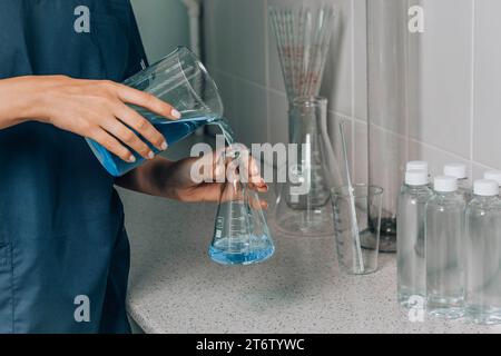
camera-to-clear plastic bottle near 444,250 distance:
1.5 m
